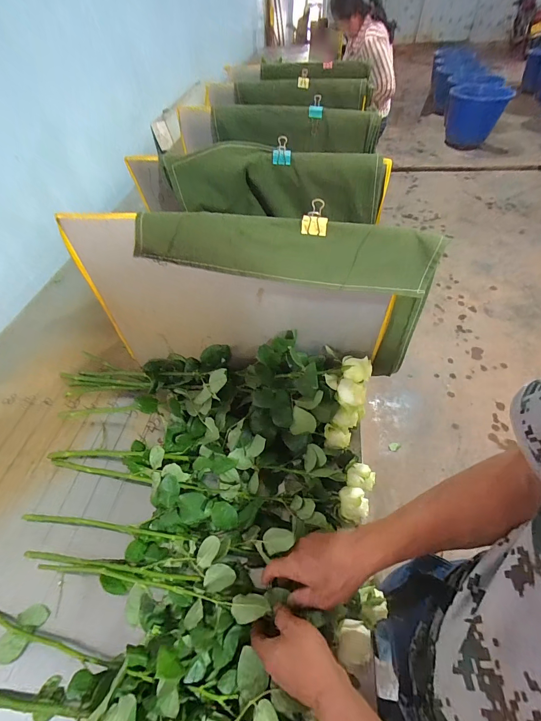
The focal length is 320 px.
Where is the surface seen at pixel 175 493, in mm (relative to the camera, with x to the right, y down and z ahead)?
(-164, 229, 554)

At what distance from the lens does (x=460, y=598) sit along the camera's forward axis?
32.6cm

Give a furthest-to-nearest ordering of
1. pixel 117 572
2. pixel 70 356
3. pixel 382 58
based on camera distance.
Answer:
pixel 382 58 > pixel 70 356 > pixel 117 572

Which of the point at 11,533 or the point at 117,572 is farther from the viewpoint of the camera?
the point at 11,533

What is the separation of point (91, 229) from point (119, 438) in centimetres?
43.3

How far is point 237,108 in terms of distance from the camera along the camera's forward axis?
732 millimetres

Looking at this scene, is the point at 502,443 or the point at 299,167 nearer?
the point at 299,167

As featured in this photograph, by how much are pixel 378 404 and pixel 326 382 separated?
1040mm

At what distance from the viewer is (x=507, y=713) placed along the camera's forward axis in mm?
225

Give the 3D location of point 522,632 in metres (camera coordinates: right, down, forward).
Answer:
(0.183, 0.197, 0.232)

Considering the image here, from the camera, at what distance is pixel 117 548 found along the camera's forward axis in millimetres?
536

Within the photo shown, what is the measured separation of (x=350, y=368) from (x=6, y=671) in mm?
675

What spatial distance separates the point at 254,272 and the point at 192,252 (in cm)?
9.1

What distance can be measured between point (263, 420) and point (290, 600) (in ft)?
0.850

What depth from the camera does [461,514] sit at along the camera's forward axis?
0.366 meters

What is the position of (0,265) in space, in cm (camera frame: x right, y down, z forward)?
(-84.9, -29.8, 101.7)

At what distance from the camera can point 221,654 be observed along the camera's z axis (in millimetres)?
437

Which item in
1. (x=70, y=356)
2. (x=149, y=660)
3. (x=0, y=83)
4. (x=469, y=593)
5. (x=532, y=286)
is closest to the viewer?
(x=469, y=593)

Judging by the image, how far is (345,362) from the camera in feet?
1.929

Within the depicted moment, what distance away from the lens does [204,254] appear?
0.454 meters

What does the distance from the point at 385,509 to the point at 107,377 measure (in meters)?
1.085

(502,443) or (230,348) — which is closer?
(230,348)

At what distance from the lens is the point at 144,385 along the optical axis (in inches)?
27.85
